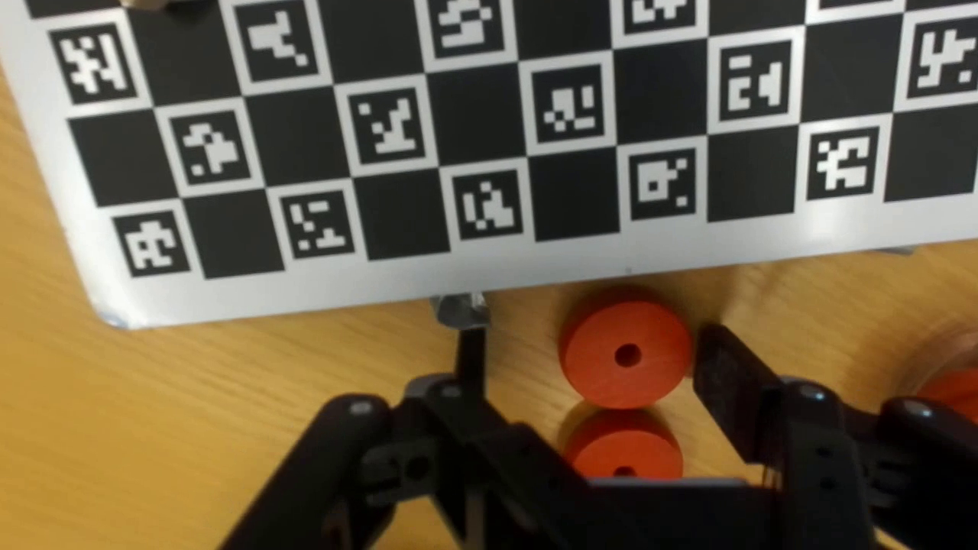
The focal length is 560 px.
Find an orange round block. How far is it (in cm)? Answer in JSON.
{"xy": [623, 445], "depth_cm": 16.8}
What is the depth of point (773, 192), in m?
0.128
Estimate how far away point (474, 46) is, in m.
0.118
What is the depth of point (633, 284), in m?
0.158
